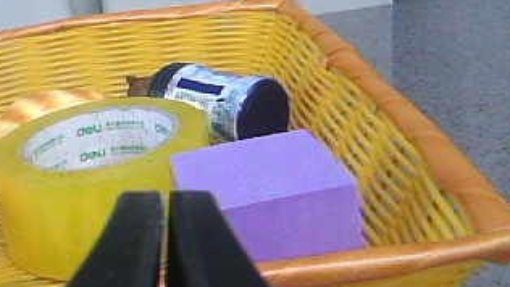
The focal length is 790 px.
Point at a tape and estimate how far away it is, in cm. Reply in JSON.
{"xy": [60, 171], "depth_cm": 36.1}
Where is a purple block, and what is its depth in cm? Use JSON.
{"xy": [289, 202], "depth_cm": 28.7}
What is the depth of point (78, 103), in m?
0.495
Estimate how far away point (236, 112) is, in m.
0.439
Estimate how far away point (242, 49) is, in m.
0.587
